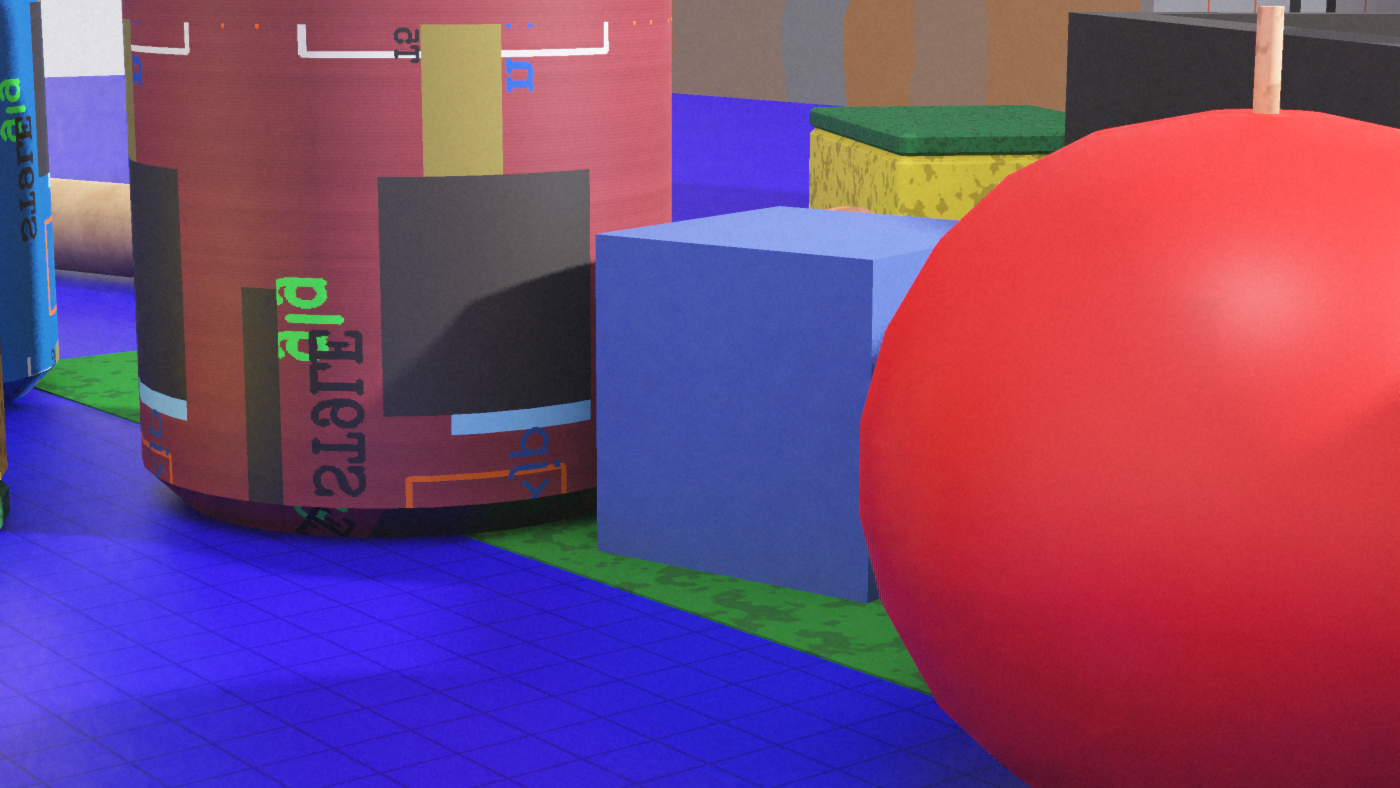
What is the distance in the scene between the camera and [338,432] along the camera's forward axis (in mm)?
334

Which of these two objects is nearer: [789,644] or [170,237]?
[789,644]

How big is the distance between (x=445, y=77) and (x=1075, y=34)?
0.593ft

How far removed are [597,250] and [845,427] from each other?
0.047 meters

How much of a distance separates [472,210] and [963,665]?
0.143m

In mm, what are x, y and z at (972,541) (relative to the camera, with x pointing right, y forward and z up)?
(24, 204, -13)

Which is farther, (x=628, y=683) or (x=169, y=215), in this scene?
(x=169, y=215)

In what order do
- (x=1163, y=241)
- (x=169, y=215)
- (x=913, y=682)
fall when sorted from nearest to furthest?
(x=1163, y=241)
(x=913, y=682)
(x=169, y=215)

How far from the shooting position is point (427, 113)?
0.326 metres

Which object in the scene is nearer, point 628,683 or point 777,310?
point 628,683

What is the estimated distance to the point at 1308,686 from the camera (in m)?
0.193

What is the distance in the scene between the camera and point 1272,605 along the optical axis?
19.1 centimetres

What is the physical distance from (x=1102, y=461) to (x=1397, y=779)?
0.039m

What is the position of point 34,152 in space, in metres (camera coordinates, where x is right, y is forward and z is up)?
(-0.128, 0.440, 0.047)

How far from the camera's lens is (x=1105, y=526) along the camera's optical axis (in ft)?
0.637

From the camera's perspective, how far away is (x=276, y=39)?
0.325 metres

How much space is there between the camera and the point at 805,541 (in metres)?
0.313

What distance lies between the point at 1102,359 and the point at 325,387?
0.164 m

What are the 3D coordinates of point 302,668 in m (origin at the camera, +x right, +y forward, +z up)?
(-0.049, 0.281, -0.034)

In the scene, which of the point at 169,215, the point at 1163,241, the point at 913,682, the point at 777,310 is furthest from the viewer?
the point at 169,215

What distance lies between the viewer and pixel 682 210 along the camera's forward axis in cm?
79.0

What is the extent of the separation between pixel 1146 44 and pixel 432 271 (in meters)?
0.151

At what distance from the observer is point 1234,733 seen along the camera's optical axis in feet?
0.644
